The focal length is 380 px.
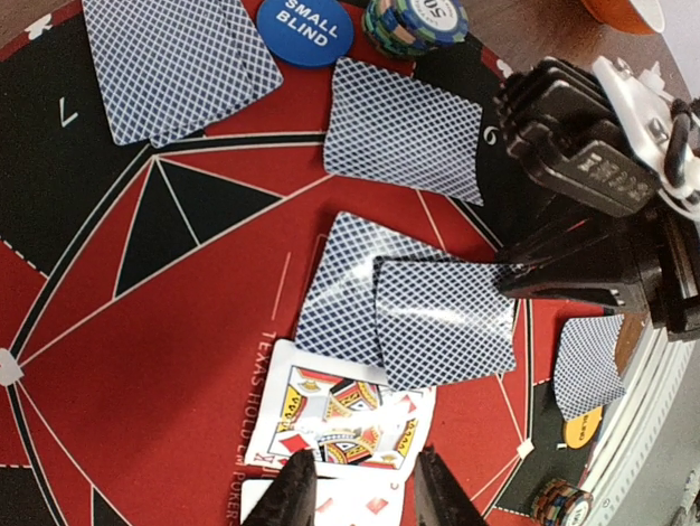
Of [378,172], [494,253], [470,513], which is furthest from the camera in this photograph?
[494,253]

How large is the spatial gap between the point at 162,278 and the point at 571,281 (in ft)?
0.557

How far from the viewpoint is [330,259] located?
157 millimetres

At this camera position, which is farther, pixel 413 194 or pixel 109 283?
pixel 413 194

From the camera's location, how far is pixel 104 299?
0.128 metres

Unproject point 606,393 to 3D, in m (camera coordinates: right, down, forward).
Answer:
(0.190, 0.096, 0.223)

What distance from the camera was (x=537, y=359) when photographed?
0.210 m

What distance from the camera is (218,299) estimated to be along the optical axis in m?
0.145

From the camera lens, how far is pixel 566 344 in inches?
8.44

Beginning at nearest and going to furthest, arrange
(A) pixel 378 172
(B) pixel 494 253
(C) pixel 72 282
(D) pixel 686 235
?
(D) pixel 686 235 → (C) pixel 72 282 → (A) pixel 378 172 → (B) pixel 494 253

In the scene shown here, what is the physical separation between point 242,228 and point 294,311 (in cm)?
4.1

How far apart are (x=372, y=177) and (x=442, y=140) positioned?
52mm

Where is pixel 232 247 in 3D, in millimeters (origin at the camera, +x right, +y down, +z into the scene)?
(-48, -6, 147)

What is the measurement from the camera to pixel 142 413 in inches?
5.17

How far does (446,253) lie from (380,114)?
0.246ft

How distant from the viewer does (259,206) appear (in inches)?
5.96

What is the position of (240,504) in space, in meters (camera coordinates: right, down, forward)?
(-0.051, 0.110, 0.144)

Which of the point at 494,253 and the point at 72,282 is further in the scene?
the point at 494,253

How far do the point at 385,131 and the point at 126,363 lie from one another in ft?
0.503

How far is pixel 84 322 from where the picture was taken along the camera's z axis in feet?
0.407

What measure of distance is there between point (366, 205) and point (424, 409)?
0.101m

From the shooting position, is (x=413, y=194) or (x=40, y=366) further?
(x=413, y=194)

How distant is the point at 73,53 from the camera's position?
0.392ft
